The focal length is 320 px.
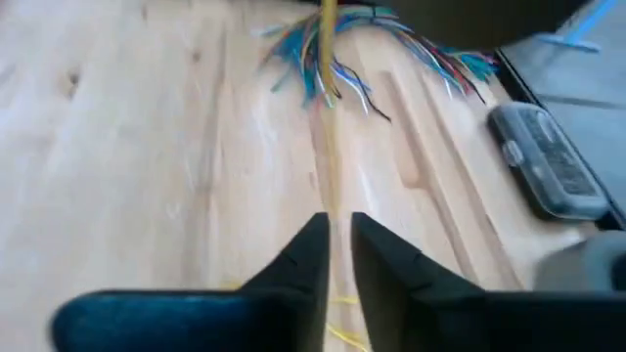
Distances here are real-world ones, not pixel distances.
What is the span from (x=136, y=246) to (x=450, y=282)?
221mm

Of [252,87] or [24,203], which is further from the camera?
[252,87]

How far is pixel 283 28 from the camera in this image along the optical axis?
404 millimetres

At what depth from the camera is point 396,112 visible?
14.55 inches

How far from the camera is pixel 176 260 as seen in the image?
22.3 cm

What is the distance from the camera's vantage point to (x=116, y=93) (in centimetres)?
29.1

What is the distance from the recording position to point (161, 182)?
0.829ft

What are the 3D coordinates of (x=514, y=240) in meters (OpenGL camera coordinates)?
(0.195, -0.064, -0.305)

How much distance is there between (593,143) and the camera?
181.8 centimetres

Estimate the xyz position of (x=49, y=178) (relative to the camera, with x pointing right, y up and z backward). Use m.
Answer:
(-0.195, -0.004, -0.234)

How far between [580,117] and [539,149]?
85.10 inches

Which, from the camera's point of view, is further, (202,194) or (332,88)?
(332,88)

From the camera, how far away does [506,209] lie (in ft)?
1.064

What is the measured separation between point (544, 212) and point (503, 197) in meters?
0.043

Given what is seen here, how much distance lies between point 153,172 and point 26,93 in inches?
5.28

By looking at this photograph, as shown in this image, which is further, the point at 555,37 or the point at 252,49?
the point at 555,37

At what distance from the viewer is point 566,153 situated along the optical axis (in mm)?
347

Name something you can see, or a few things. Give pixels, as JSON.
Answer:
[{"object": "yellow strand", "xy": [330, 147]}]
